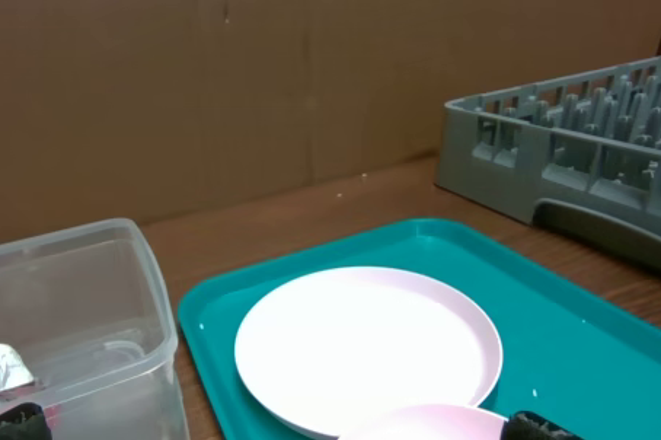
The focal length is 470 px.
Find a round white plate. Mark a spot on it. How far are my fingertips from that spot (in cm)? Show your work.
Where the fingertips would meet: at (273, 431), depth ≈ 9.5 cm
Round white plate: at (366, 341), depth ≈ 36.0 cm
Forward = object depth - fingertip depth = 36.0 - 9.5 = 26.5 cm
Right of the fingertips ≈ 6.8 cm
Down from the fingertips ≈ 2.5 cm
Distance = √(forward² + right² + down²) = √(26.5² + 6.8² + 2.5²) = 27.5 cm
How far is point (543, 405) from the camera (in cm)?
29.8
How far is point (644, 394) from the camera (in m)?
0.30
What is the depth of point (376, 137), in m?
0.67
